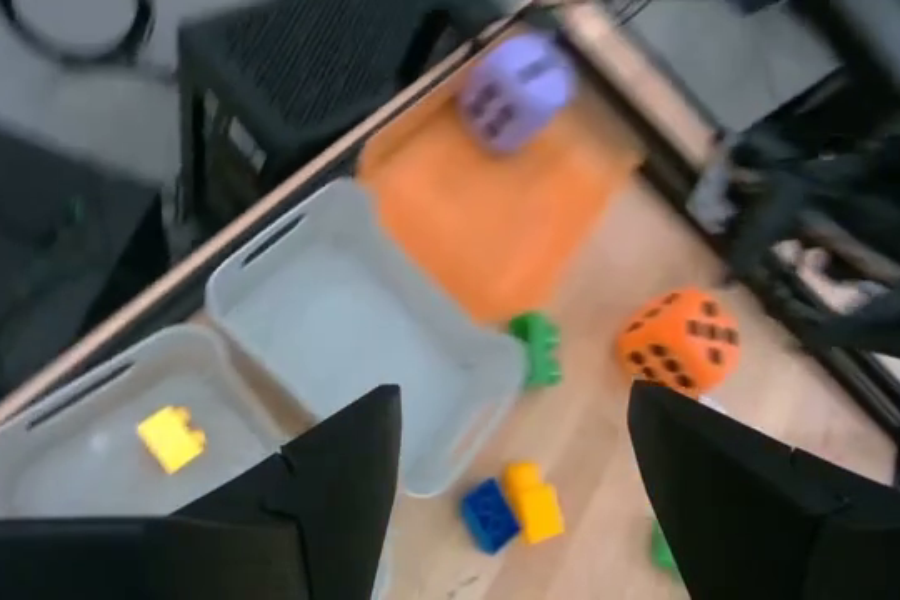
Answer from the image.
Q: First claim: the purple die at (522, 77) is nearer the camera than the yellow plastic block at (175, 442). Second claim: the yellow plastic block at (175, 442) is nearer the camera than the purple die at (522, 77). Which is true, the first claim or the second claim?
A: the second claim
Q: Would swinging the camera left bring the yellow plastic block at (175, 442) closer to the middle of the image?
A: yes
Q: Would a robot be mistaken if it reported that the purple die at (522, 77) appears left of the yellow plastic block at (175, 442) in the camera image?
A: yes
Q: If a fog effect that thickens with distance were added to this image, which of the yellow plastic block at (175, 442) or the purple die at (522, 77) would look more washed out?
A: the purple die
